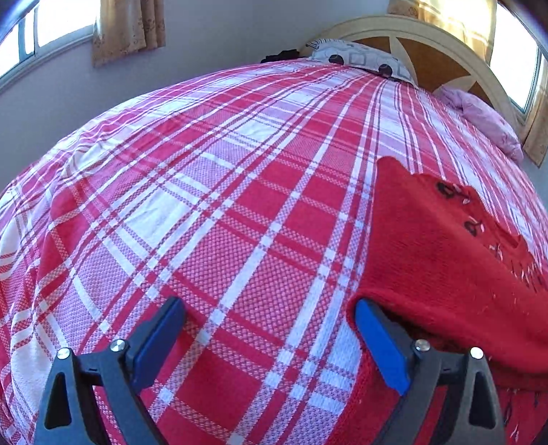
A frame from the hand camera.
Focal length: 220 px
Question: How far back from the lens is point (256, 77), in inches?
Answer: Roughly 17.0 in.

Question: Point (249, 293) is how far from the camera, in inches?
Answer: Looks like 4.6 in.

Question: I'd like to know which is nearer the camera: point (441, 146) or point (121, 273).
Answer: Point (121, 273), I think.

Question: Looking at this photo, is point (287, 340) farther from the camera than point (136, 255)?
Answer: Nope.

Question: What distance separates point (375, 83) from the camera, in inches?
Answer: I'd say 26.4 in.

